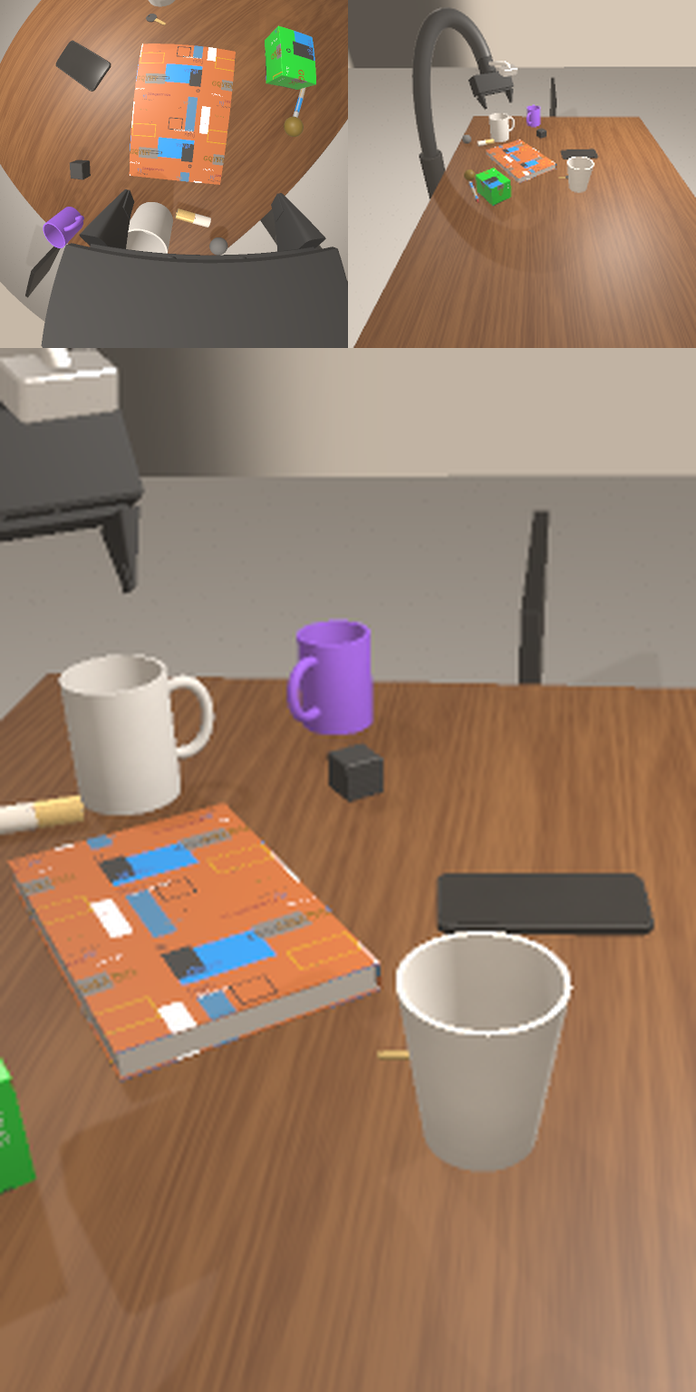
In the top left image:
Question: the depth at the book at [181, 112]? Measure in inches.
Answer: Maybe 11.7 in.

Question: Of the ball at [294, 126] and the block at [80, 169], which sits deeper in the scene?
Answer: My answer is the block.

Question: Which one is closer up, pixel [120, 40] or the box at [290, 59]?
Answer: The box at [290, 59] is closer.

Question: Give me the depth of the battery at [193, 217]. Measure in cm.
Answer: That's 34.7 cm.

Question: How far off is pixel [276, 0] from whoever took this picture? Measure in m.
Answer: It's 0.221 m away.

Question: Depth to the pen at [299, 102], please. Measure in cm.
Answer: Roughly 27.6 cm from the viewpoint.

